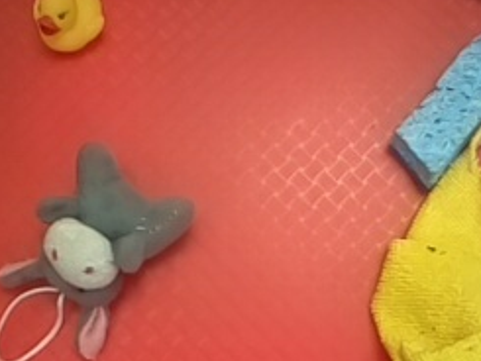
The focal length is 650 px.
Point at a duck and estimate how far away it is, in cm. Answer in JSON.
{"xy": [65, 10], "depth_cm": 29.0}
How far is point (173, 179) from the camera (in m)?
0.300
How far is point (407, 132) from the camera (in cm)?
29.0
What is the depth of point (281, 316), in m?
0.293
